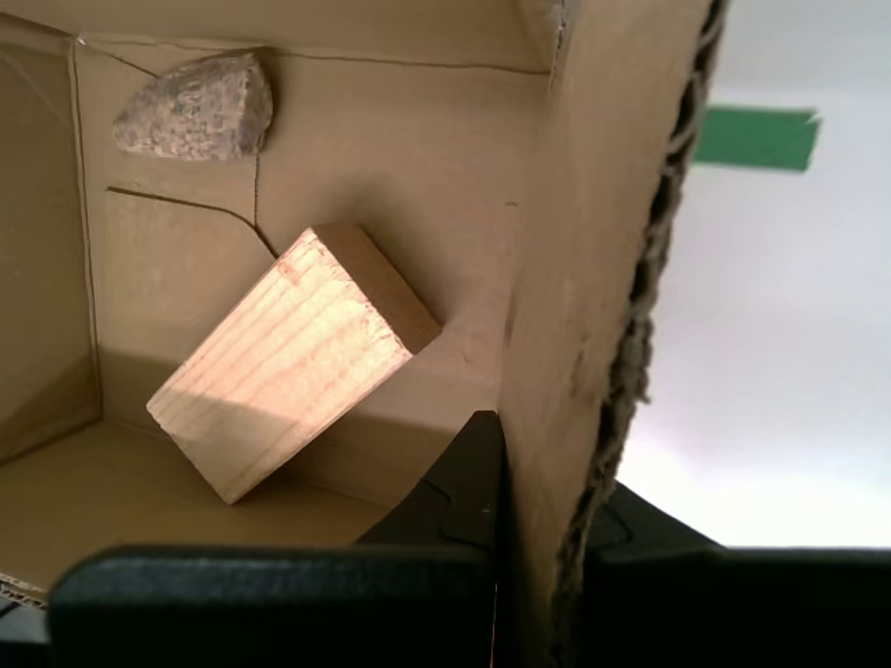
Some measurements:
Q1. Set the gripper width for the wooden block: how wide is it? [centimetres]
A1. I'd say 5.8 centimeters.

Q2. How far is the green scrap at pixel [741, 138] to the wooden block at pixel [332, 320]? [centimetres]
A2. About 16.1 centimeters.

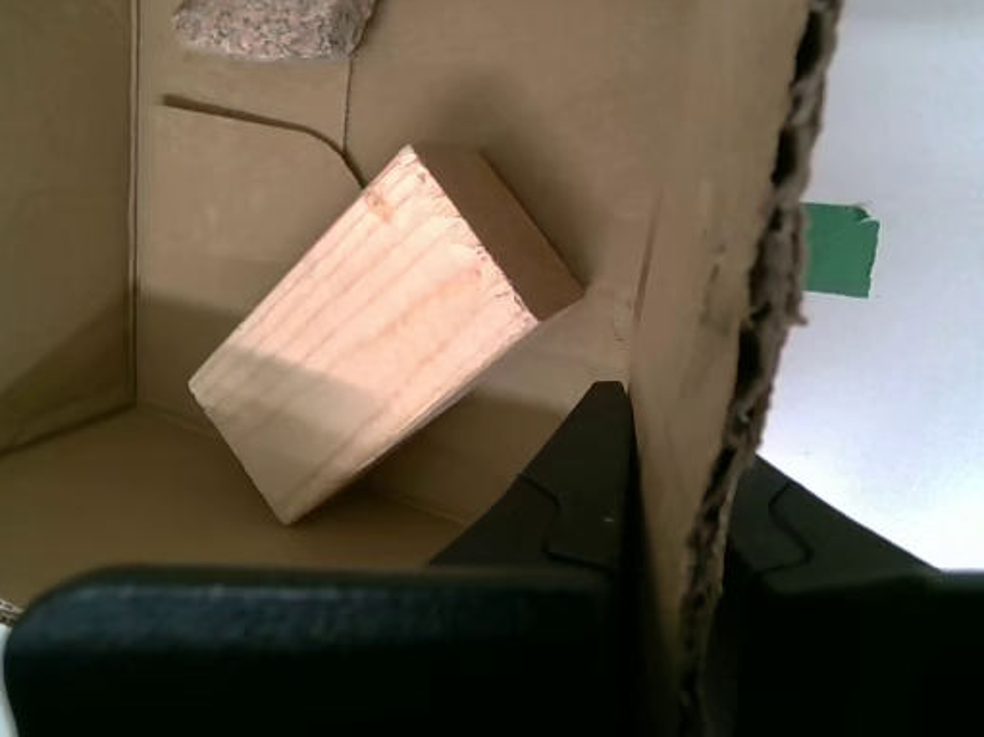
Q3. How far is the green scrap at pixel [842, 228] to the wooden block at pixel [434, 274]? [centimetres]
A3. About 11.6 centimeters.

